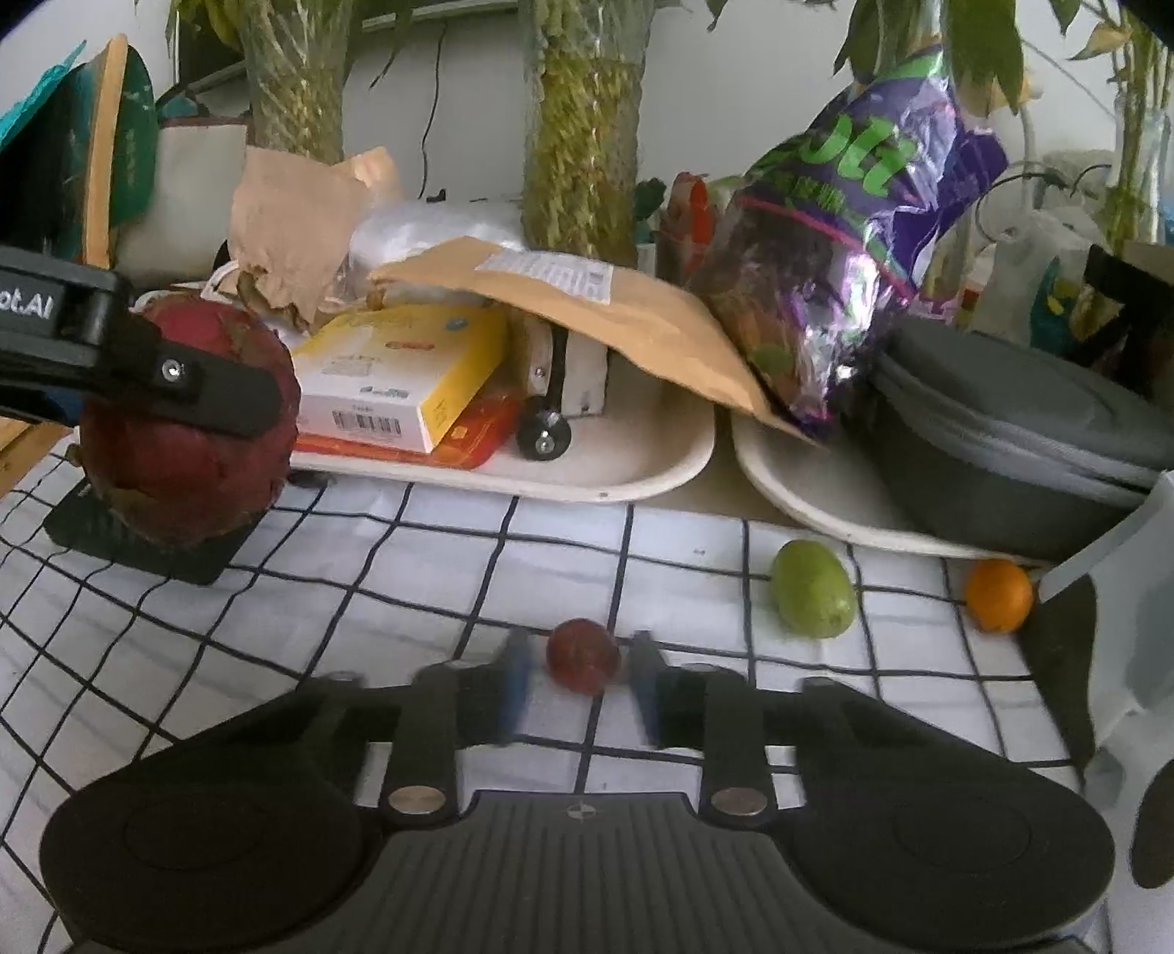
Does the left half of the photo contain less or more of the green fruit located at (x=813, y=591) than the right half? less
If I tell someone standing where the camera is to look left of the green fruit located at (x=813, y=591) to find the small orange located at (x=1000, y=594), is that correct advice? no
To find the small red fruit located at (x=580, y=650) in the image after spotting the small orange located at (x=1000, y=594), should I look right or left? left
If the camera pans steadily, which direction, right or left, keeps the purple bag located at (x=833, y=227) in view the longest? right
